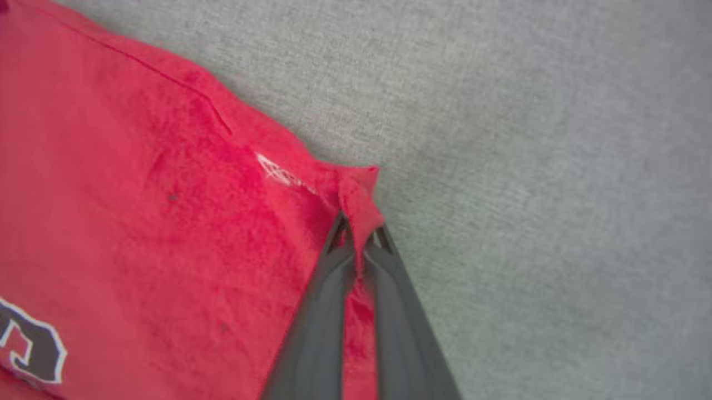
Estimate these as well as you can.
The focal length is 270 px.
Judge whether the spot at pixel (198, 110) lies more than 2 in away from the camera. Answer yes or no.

yes

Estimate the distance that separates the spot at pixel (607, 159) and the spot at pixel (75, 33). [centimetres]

23.5 cm

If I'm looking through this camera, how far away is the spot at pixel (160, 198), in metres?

0.114 m

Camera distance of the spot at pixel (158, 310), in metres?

0.117 m

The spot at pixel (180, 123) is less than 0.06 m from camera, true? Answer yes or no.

no

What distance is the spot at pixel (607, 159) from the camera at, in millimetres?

113 mm

